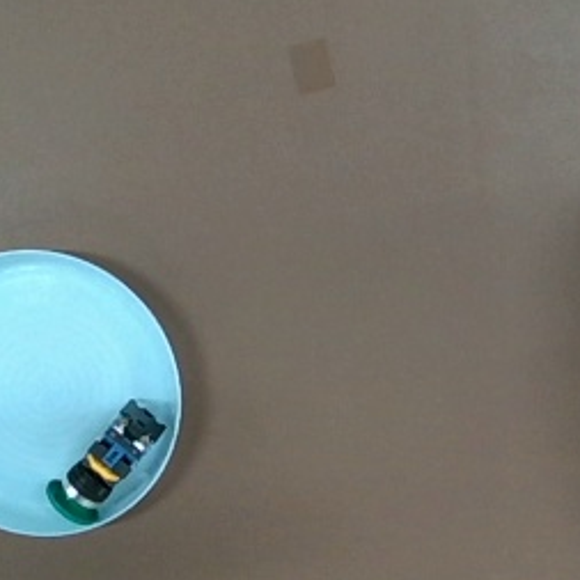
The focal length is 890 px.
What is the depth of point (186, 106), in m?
0.549
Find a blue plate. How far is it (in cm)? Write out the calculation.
Position in the image: (24, 354)
Endpoints: (37, 251), (37, 535)
Apparent size = 535 - 251 = 284 px
Real size ≈ 18.5 cm
Depth = focal length × real size / apparent size = 890 × 18.5 / 284 = 58.0 cm
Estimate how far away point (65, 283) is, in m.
0.565
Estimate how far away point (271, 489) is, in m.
0.582
